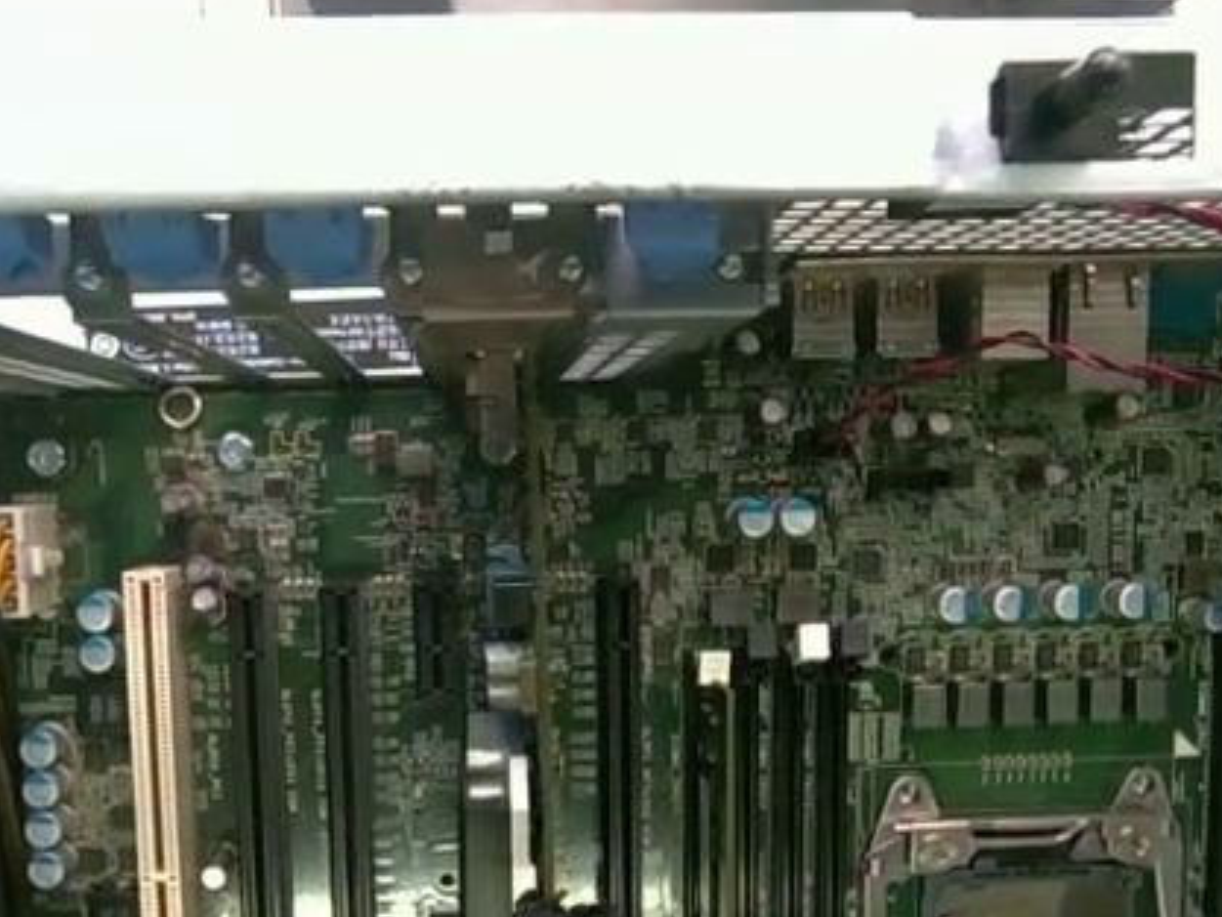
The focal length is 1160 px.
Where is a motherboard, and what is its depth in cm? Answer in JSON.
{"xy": [810, 657], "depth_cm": 24.5}
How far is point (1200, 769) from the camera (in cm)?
27.0
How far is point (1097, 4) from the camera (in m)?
0.232
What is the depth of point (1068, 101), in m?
0.107
